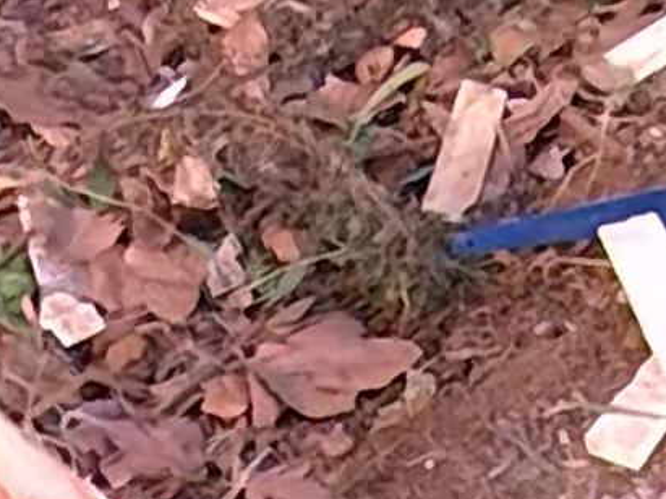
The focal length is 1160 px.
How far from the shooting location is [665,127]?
117.6 centimetres

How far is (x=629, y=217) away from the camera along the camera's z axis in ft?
3.260

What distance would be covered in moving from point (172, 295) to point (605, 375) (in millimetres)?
446

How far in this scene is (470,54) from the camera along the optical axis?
1456 mm

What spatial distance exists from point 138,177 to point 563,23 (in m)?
0.605

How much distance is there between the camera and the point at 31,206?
3.779 feet

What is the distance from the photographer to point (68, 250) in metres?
1.136

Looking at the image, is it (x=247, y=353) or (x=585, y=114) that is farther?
(x=585, y=114)

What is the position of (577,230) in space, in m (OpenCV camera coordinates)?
(0.222, -0.017, 1.044)

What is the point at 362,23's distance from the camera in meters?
1.492

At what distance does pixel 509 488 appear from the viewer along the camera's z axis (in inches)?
30.21

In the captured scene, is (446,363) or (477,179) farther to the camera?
(477,179)

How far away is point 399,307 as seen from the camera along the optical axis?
108.3 centimetres

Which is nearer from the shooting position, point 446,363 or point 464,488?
point 464,488

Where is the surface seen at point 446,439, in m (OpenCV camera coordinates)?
(0.082, 0.137, 0.832)

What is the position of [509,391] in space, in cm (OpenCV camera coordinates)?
(13.1, 10.5, 85.5)

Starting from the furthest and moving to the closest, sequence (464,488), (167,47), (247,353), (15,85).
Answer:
(167,47), (15,85), (247,353), (464,488)

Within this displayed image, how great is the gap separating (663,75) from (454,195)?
29.0 centimetres

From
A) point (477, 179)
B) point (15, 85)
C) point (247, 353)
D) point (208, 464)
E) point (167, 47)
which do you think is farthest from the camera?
point (167, 47)

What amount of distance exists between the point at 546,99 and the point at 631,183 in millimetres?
235

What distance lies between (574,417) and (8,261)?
580 millimetres

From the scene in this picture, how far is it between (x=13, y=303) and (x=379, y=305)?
1.106 ft

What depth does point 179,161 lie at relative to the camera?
1.165 meters
